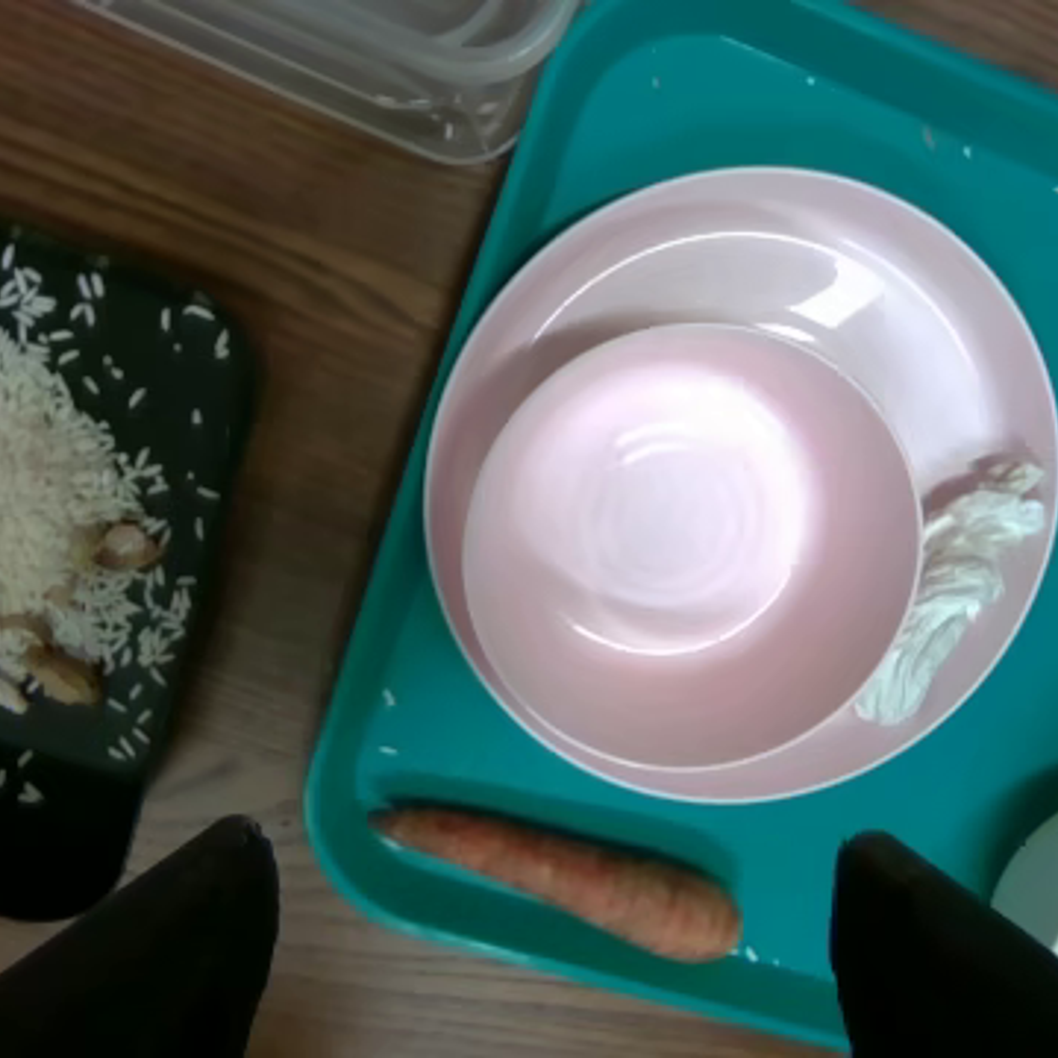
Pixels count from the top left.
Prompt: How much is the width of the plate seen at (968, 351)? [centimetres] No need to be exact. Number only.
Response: 18

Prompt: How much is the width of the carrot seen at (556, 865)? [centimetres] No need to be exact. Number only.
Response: 2

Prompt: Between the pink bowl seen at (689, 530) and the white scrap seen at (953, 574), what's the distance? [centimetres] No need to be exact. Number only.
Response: 8

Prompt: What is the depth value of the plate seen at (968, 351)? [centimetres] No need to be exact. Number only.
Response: 28

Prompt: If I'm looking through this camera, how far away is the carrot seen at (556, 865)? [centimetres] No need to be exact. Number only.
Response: 30

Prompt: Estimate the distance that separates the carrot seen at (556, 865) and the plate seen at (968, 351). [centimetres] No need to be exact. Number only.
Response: 20

